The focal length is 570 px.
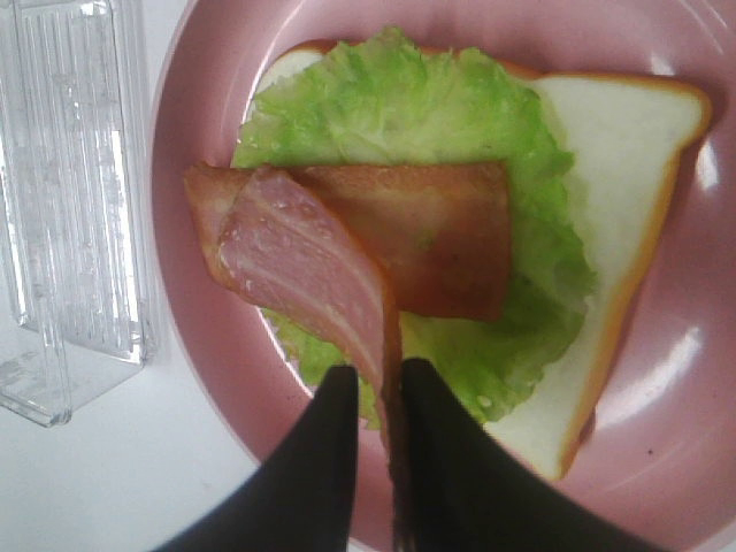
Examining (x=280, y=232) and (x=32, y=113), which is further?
(x=32, y=113)

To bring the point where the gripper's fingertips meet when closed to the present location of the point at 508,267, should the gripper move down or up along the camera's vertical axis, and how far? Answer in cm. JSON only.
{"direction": "up", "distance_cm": 2.8}

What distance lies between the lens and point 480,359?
0.501ft

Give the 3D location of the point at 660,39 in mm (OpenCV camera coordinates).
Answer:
(67, -50, 134)

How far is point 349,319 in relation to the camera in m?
0.134

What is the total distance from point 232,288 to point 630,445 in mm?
128

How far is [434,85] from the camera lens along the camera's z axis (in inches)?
5.78

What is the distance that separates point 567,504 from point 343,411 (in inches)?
1.53

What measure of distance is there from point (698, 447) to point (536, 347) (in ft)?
0.157

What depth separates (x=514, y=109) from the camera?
138mm

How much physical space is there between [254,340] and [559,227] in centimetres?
12.6

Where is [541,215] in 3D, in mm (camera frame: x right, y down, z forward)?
(41, -9, 139)

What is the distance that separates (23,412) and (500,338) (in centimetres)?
21.2

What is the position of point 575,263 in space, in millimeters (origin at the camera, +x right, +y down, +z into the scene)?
(50, 2, 138)

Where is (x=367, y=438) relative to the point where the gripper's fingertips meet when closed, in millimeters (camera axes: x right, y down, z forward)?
(-1, 34, 83)

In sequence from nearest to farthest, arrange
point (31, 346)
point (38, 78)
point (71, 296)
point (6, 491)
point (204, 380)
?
point (204, 380) → point (38, 78) → point (71, 296) → point (31, 346) → point (6, 491)

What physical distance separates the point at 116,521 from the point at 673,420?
0.993 ft

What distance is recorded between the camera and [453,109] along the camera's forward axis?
0.145m

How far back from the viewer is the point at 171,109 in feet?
0.642

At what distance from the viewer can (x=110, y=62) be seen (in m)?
0.246

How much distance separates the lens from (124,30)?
9.42 inches

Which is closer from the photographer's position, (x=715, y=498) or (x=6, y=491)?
(x=715, y=498)

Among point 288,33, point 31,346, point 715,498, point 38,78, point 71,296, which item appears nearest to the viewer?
point 715,498

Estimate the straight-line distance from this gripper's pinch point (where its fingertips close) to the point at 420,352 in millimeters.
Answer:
46

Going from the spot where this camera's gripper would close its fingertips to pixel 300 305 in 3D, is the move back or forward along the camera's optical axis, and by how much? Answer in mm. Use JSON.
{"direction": "forward", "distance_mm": 33}

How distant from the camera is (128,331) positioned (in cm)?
27.8

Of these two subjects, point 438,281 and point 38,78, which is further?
point 38,78
